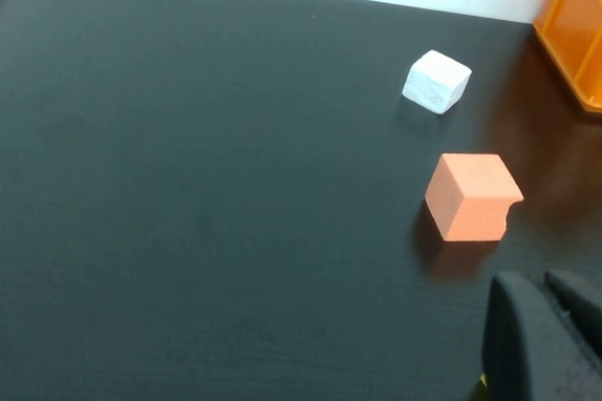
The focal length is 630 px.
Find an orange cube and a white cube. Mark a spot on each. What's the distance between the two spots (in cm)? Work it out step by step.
Orange cube: at (473, 190), depth ~ 35.0 cm
White cube: at (437, 80), depth ~ 46.0 cm
Offset across the image ~ 7.4 cm
Depth offset = 46.0 - 35.0 = 11.0 cm
Straight-line distance = sqrt(offset across the image**2 + depth offset**2) = sqrt(7.4**2 + 11.0**2) = 13.3 cm
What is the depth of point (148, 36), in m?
0.495
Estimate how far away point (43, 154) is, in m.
0.374
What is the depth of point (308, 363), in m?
0.293
